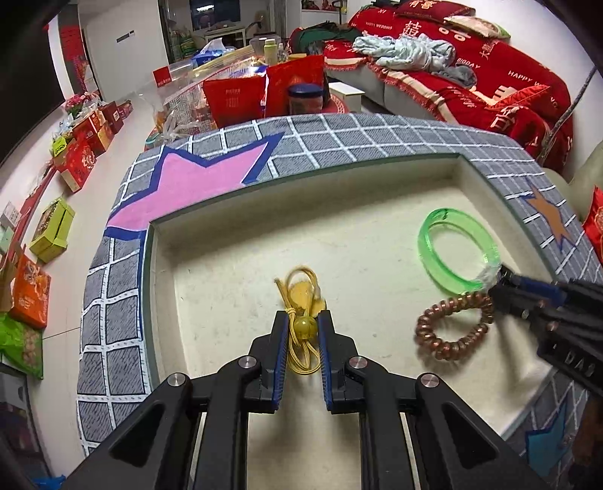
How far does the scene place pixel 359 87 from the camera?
1329 millimetres

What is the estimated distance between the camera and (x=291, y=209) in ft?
0.540

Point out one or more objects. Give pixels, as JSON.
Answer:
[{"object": "yellow cord pendant", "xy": [302, 298]}]

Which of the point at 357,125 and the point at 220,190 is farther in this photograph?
the point at 357,125

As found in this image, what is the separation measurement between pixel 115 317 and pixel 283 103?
57.2 centimetres

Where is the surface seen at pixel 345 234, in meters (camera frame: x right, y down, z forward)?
(0.029, -0.017, 0.164)

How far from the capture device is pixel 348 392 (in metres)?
0.065

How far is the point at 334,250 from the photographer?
157 millimetres

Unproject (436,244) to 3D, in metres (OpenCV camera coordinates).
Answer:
(0.104, -0.011, 0.161)

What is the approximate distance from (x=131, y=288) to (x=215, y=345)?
0.087 meters

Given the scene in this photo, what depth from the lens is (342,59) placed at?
1.277m

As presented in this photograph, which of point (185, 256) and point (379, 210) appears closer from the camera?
point (185, 256)

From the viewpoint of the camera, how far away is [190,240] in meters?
0.149

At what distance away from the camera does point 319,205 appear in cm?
17.2

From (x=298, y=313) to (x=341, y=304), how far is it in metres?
0.027

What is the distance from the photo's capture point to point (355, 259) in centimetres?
15.4

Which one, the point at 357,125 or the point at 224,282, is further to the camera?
the point at 357,125

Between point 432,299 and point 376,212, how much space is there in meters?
0.080
